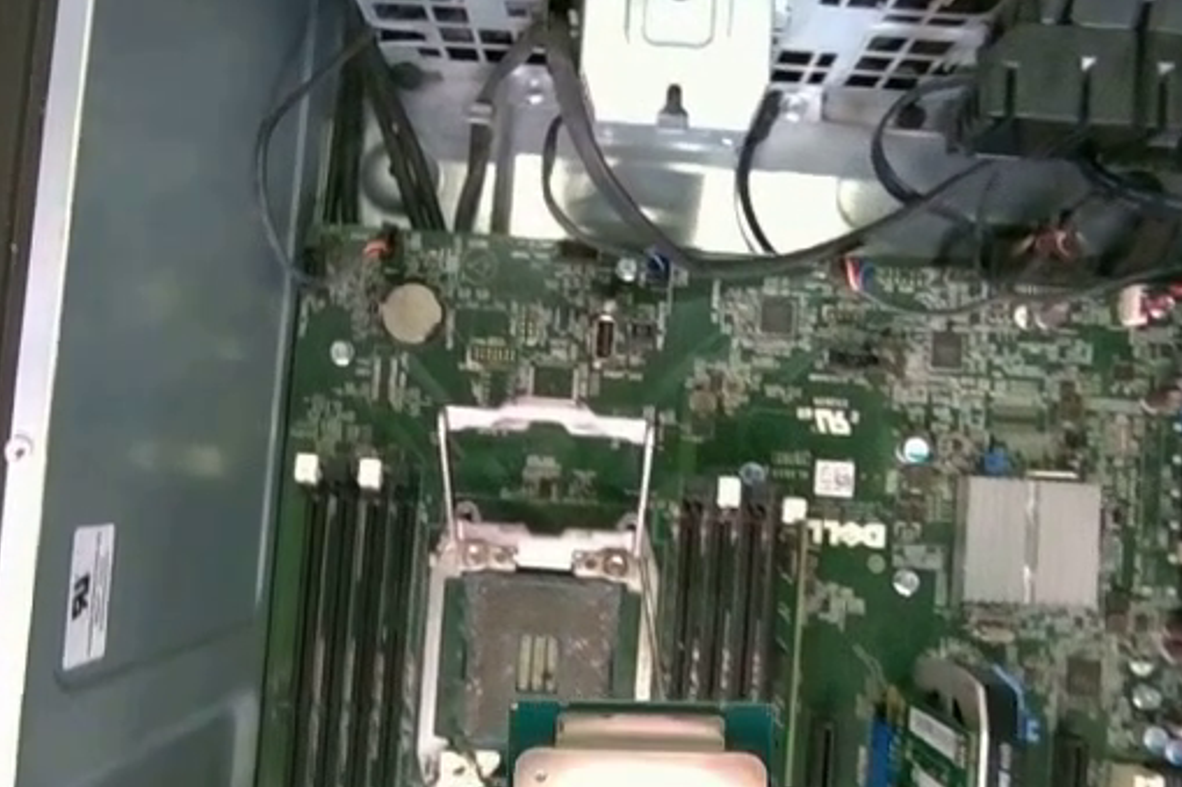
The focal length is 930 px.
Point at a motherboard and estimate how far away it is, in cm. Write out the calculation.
Pixel: (581, 479)
Edges: (274, 564), (1180, 616)
Span in the image = √((1180 − 274)² + (616 − 564)²) = 907 px
True span ≈ 30.4 cm
Distance from the camera = focal length × true span / span in the image = 930 × 30.4 / 907 = 31.2 cm
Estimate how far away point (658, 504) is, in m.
0.309
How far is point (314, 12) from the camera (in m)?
0.312
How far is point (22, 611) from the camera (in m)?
0.160
